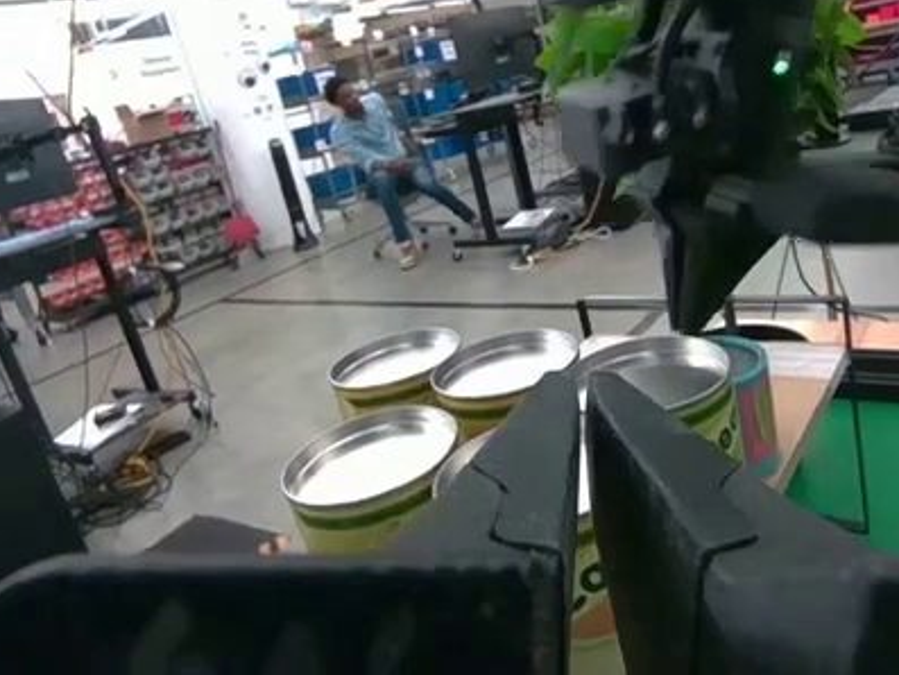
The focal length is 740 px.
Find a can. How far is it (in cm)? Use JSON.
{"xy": [358, 474], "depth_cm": 25.9}
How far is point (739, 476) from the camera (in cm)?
7.2
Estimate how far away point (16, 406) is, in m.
2.15
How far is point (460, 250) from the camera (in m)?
4.79
